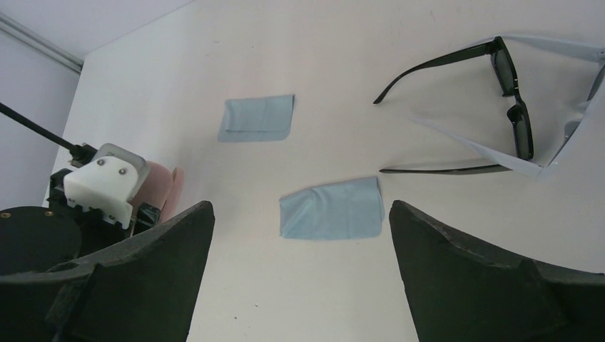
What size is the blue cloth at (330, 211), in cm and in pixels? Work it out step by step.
True span: about 13.6 cm
Endpoints: (280, 217), (383, 206)
Span in the image = sqrt((383 - 280)^2 + (217 - 206)^2) = 104 px
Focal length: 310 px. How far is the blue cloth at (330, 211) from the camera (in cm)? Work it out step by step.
Distance = focal length * true span / span in the image = 310 * 13.6 / 104 = 40.5 cm
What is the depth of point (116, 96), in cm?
69.4
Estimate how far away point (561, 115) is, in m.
0.312
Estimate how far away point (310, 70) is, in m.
0.475
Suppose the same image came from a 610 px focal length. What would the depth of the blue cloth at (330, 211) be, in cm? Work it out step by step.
Distance = focal length * true span / span in the image = 610 * 13.6 / 104 = 79.8 cm
